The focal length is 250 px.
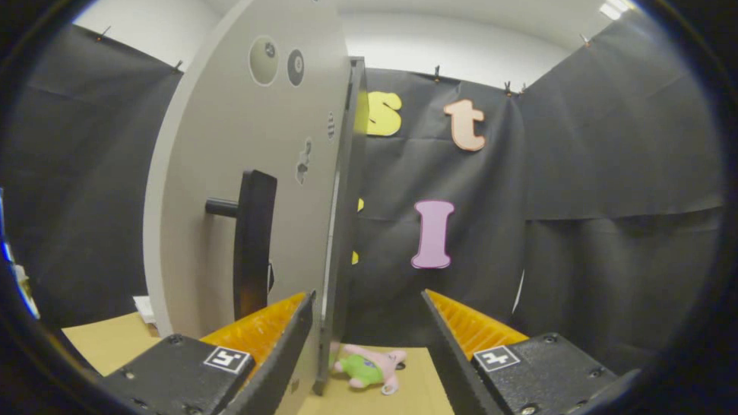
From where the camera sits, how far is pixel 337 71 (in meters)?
0.385

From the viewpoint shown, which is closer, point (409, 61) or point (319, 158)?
point (319, 158)

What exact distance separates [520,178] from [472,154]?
26.5cm

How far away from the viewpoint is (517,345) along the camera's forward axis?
69 millimetres

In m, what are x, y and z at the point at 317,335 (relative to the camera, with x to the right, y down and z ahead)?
(-0.097, 0.287, 0.406)

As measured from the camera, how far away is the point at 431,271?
37.78 inches

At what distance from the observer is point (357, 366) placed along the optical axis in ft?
1.801

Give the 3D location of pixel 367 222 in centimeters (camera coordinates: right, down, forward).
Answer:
(-0.6, 6.9, 98.7)

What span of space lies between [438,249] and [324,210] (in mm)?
684

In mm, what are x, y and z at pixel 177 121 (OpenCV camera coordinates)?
(-117, -60, 106)

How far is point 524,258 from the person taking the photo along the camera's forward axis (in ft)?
3.011

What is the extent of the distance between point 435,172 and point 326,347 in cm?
83.2

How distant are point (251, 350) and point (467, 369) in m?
0.090

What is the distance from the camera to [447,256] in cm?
95.7

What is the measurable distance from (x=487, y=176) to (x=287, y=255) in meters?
0.941

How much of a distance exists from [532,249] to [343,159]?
3.036 ft

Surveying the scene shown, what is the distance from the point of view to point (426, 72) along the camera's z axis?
1.099 metres

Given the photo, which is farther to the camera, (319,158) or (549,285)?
(549,285)

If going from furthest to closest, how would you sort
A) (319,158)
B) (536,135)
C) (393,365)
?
(536,135) > (393,365) > (319,158)

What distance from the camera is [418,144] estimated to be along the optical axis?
993 mm

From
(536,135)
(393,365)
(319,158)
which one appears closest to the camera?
(319,158)

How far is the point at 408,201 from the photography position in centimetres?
98.3

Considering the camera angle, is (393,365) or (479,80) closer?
(393,365)
